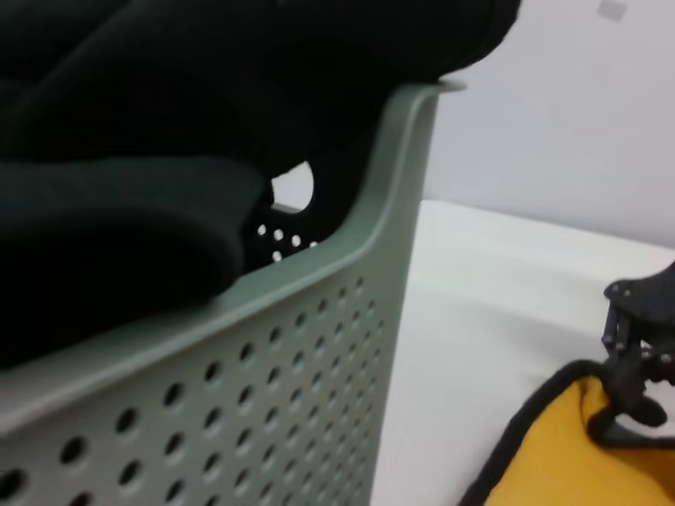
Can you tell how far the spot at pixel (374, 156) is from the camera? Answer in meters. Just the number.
0.156
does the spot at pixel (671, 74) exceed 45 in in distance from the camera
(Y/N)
N
